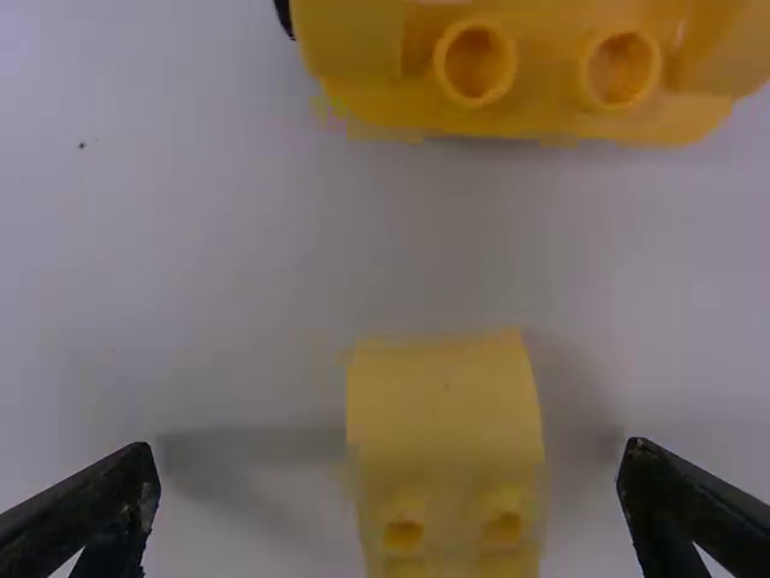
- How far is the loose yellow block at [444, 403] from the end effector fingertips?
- 1 in
